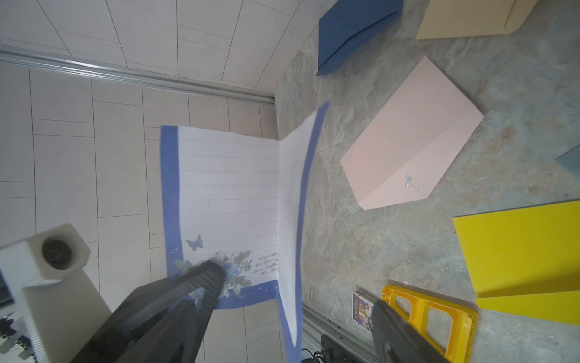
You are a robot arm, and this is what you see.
If this photo were flipped top-to-bottom, would the yellow envelope at (520, 246) be to the right or left of the pink envelope at (395, 163)? right
Bucketing x into two bins where bin 0 is the right half, which does the yellow envelope at (520, 246) fall in, column 1 or column 0? column 0
Would the yellow envelope at (520, 246) need a longer hook than the pink envelope at (395, 163) to pull it in to the camera? no
